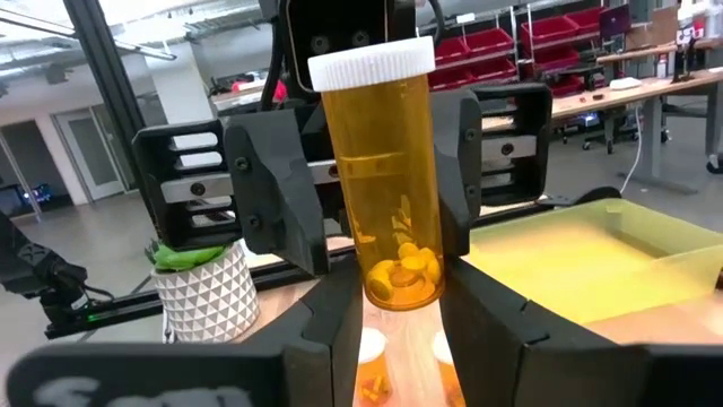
Can you tell how far the surface at column 46, row 51 is from the camera? Approximately 4.52 m
What's the camera depth reading for the surface at column 78, row 217? Approximately 5.23 m
Estimate the camera's range to the surface at column 110, row 297. Approximately 0.71 m
